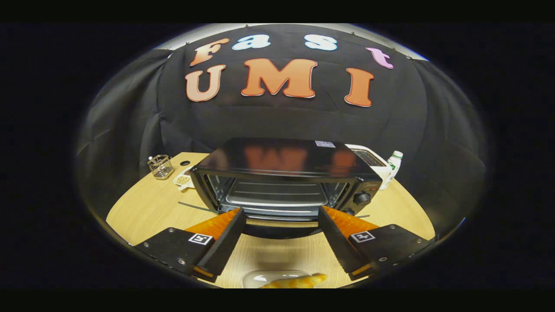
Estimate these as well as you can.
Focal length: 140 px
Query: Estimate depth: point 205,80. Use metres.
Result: Roughly 0.643 meters.
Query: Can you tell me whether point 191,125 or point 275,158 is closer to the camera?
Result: The closer one is point 275,158.
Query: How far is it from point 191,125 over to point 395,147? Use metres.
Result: The distance is about 1.422 meters.
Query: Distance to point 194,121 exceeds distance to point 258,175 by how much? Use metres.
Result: It's 0.578 meters deeper.
